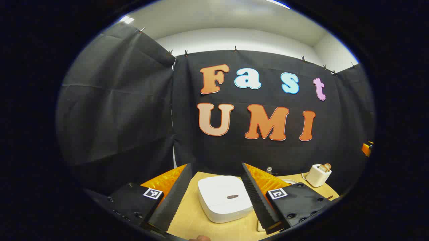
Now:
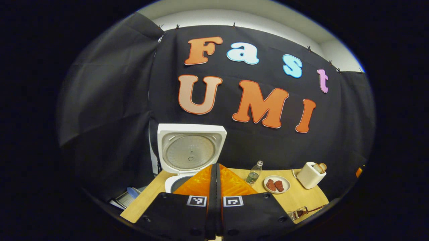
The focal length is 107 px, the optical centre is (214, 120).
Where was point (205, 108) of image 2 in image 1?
[222, 131]
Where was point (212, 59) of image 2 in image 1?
[223, 87]
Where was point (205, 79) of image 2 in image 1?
[219, 106]
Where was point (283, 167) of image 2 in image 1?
[293, 172]
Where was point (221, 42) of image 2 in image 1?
[228, 70]
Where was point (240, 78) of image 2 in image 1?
[248, 103]
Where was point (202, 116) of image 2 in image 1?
[220, 137]
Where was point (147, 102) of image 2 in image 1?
[170, 126]
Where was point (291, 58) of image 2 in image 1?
[287, 76]
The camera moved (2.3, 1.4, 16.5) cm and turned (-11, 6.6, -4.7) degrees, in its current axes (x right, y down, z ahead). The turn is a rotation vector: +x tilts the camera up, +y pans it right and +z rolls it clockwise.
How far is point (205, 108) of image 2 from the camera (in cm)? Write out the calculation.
Match in image 1: (222, 131)
Lens distortion: small
With the camera's turn undone = (222, 131) rotated by (11, -6.6, 4.7) degrees = (210, 111)
Disparity in x = 210 - 205 = 5 px, too small to triangulate
Depth by eye ≈ 66.7 cm
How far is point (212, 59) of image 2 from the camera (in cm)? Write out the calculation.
Match in image 1: (223, 87)
Lens distortion: too large to triangulate
Depth by eye ≈ 61.2 cm
